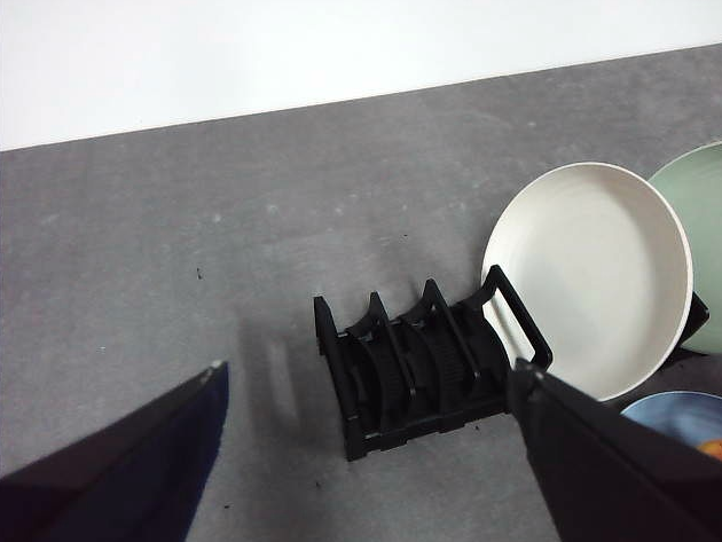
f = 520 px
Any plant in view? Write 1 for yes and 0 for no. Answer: 0
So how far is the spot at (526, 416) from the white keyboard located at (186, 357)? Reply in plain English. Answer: I don't see the white keyboard anywhere in the frame.
Guess how far the rack located at (420, 364) is from the lens. Reply in plain English. Answer: Roughly 48.5 centimetres from the viewpoint.
